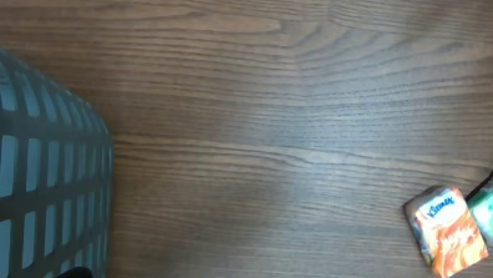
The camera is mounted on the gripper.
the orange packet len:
7.8 centimeters.
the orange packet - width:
5.5 centimeters.
